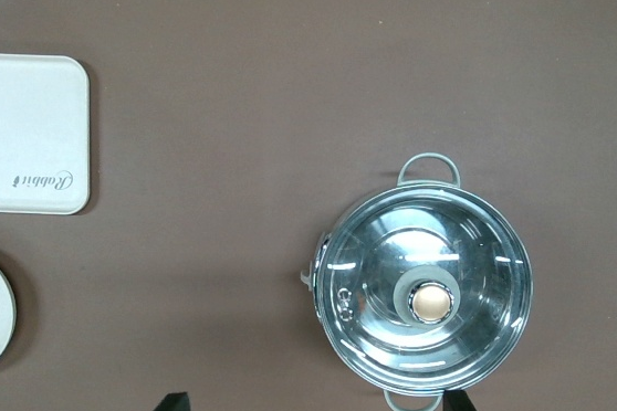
> Give me the width of the lidded steel pot at column 421, row 290, please. Tell me briefly.
Probably around 242 mm.
> I'm trying to figure out if the tray at column 35, row 134 or the lidded steel pot at column 421, row 290 is closer to the camera. Which? Tell me briefly.
Pretty sure it's the lidded steel pot.
